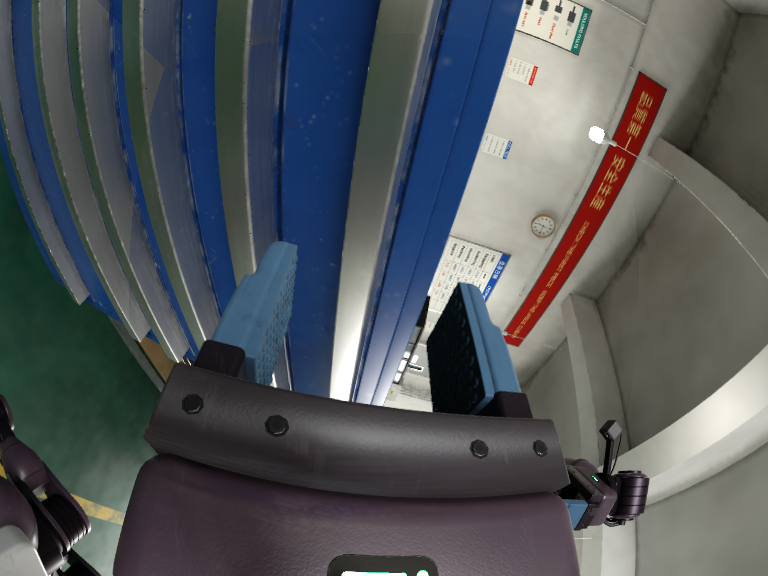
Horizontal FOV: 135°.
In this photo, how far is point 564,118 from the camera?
260.3cm

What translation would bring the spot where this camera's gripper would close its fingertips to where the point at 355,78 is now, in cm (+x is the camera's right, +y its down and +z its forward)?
(-1.1, -12.8, 3.3)

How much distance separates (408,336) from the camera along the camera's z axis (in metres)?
0.30

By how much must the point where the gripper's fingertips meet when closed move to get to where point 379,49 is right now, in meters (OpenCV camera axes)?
(0.004, -0.116, -0.008)

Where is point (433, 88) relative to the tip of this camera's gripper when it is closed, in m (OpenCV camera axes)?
(0.034, -0.118, 0.028)

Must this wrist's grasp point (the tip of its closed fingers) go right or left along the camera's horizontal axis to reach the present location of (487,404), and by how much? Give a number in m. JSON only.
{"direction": "right", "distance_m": 0.036}

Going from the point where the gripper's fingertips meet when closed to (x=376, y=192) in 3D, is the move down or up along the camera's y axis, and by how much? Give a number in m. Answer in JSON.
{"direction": "up", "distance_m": 0.058}

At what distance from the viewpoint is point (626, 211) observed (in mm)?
3000

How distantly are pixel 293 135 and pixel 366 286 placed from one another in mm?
117

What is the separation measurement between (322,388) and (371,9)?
41.5cm

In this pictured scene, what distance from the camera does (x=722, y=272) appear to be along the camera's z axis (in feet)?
5.69

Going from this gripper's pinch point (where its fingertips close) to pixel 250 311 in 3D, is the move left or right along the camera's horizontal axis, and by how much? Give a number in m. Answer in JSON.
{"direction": "left", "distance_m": 0.031}

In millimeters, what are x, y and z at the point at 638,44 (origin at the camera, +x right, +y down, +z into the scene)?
(2463, -2356, 1803)

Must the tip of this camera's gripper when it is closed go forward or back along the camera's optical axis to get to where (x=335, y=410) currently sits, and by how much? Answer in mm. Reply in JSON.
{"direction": "back", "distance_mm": 68}

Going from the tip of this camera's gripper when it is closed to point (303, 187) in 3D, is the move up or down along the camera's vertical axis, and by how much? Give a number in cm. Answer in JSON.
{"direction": "up", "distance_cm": 7.7}

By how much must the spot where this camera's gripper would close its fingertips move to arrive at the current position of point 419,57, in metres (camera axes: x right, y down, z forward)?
(0.022, -0.111, -0.008)

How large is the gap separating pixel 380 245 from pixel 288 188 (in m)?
0.09

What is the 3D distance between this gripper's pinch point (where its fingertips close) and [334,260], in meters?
0.14

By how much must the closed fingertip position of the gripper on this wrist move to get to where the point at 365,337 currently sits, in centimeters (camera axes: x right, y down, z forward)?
(-1.2, 4.4, 18.5)

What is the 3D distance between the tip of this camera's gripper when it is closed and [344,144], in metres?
0.12
